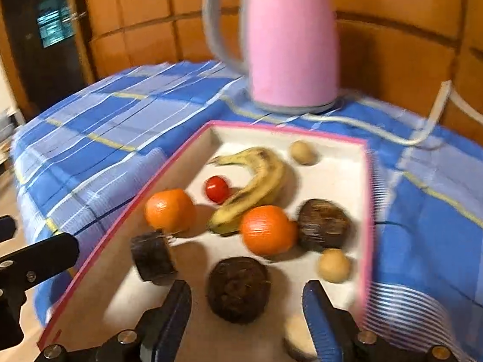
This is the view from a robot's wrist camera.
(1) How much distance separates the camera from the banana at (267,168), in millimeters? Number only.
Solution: 234
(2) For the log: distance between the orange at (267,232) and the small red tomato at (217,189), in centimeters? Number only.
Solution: 7.4
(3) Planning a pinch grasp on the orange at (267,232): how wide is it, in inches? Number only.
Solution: 1.5
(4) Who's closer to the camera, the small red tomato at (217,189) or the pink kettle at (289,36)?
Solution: small red tomato
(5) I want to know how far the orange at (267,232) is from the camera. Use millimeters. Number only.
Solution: 178
